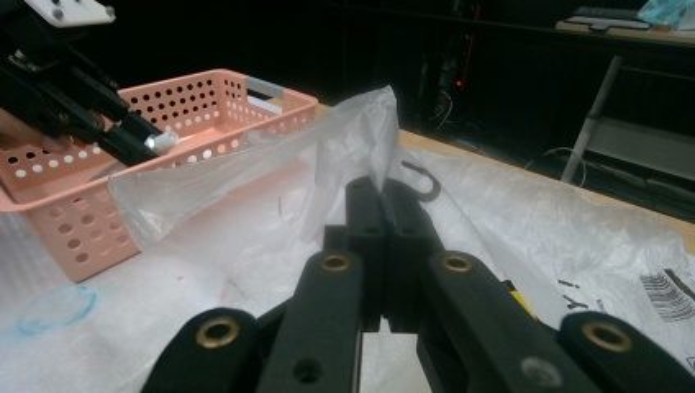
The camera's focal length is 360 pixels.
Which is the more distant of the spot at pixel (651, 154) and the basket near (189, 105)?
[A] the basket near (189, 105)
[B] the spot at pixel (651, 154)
B
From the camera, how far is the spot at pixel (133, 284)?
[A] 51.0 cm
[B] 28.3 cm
B
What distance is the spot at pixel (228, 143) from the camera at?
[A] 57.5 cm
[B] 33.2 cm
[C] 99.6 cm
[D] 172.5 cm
B
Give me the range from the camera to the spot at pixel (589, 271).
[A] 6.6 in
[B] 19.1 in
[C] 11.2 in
C
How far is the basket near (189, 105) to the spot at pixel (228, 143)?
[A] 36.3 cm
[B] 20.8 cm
B
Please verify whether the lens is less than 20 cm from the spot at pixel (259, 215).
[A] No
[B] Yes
A
